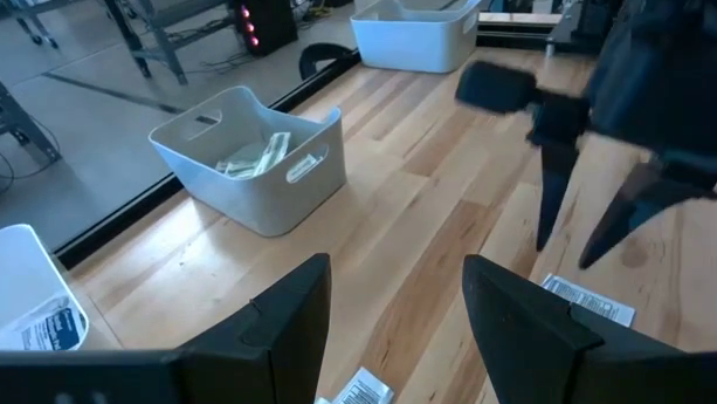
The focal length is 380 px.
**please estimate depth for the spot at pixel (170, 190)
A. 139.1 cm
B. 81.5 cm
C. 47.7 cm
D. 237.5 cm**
C. 47.7 cm

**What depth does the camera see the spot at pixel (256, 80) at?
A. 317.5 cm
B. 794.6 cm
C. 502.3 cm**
A. 317.5 cm

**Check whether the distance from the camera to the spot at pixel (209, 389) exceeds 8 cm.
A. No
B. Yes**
A. No

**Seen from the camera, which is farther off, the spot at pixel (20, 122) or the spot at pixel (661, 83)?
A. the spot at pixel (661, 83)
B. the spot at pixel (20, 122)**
B. the spot at pixel (20, 122)

